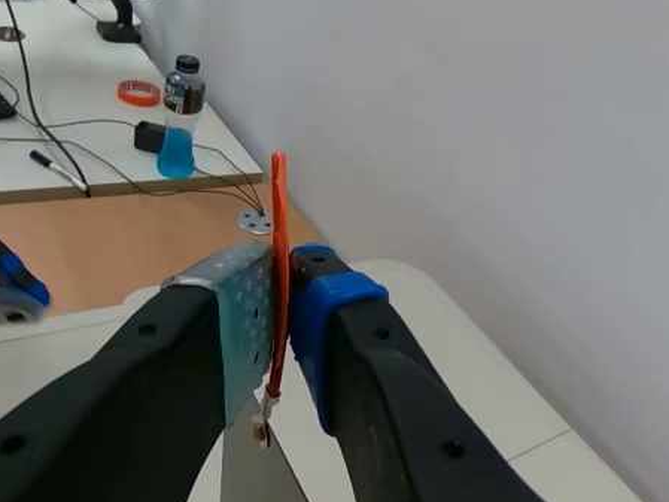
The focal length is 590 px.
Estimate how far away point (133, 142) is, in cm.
112.0
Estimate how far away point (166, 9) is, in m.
1.47
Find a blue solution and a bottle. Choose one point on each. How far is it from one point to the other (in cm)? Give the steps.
Blue solution: pixel (175, 160), depth ≈ 106.6 cm
Bottle: pixel (185, 88), depth ≈ 97.4 cm
Offset across the image ≈ 11.4 cm
Depth offset = 106.6 - 97.4 = 9.2 cm
Straight-line distance = √(offset across the image² + depth offset²) = √(11.4² + 9.2²) = 14.6 cm
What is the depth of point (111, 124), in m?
1.15
